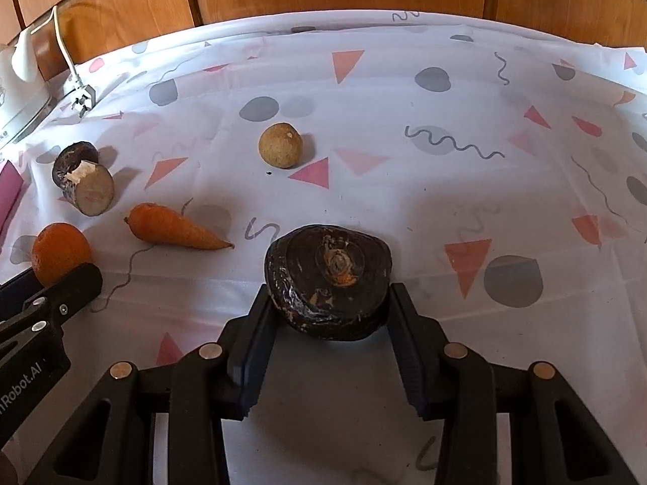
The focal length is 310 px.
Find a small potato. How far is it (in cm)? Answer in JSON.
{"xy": [280, 140], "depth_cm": 16.6}
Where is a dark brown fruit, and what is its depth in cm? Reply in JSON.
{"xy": [328, 277], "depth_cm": 10.8}
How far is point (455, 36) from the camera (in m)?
0.295
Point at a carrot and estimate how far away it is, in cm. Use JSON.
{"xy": [155, 222], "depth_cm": 13.6}
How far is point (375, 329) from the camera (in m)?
0.106
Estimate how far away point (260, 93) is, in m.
0.235
